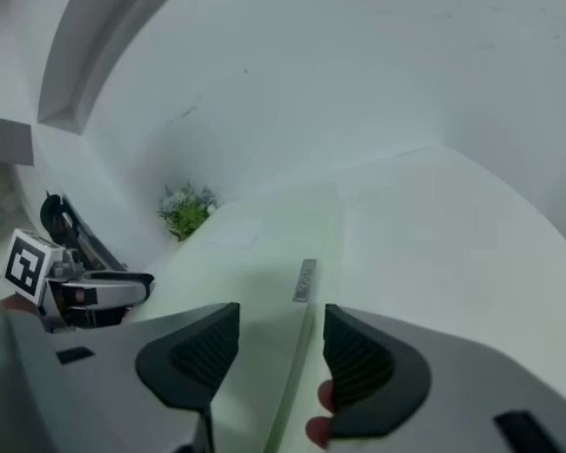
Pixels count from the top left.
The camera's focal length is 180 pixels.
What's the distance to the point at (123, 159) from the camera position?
It's 495 millimeters away.

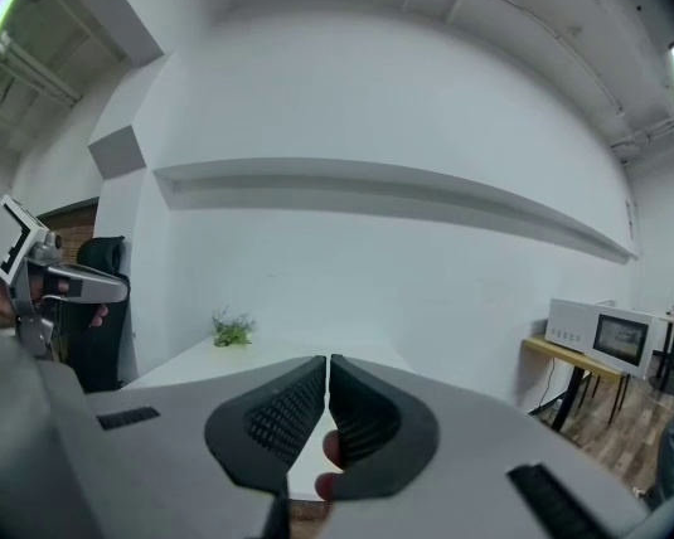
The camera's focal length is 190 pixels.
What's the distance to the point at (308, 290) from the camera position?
It's 786 millimeters away.

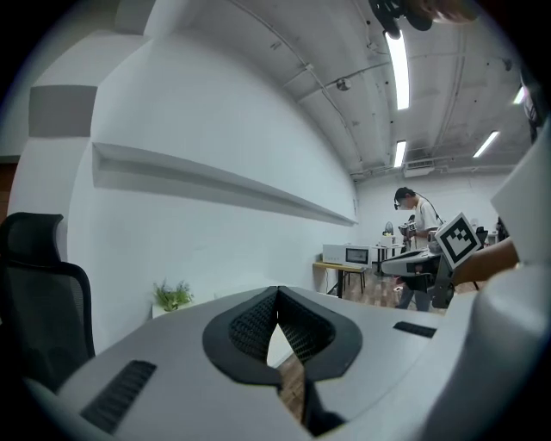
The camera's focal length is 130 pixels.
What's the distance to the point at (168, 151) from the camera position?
It's 458 millimeters away.

